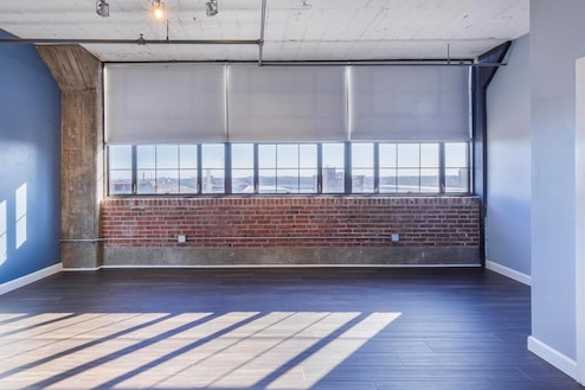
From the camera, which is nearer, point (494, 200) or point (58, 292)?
point (58, 292)

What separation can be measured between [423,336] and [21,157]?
4733 mm

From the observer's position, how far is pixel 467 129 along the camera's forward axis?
5.53 m

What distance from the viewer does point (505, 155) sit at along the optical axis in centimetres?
506

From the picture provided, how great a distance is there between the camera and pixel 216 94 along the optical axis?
17.1 ft

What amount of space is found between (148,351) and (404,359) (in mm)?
1859

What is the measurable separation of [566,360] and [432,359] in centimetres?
81

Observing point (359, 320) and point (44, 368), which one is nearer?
point (44, 368)

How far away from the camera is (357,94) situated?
537 centimetres

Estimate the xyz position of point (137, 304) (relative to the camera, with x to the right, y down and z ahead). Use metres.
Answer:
(-1.59, 1.11, 3.76)

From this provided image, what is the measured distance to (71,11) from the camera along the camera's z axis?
137 inches

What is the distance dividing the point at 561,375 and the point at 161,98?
5092 millimetres

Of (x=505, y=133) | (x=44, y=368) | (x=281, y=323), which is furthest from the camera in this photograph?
(x=505, y=133)

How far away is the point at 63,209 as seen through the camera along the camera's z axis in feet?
16.4

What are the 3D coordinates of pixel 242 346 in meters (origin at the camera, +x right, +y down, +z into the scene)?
(-0.39, 1.15, 2.90)

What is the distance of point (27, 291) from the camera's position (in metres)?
4.09

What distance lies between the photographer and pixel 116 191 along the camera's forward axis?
5371 mm

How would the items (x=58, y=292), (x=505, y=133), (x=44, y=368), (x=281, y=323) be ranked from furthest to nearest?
(x=505, y=133) > (x=58, y=292) > (x=281, y=323) > (x=44, y=368)

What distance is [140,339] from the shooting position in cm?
295

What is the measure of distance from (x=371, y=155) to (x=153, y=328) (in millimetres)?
3781

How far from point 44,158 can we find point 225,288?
9.67 feet

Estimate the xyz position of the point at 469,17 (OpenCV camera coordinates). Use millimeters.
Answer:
(1852, -1879, 4001)

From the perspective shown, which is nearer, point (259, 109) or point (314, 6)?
point (314, 6)
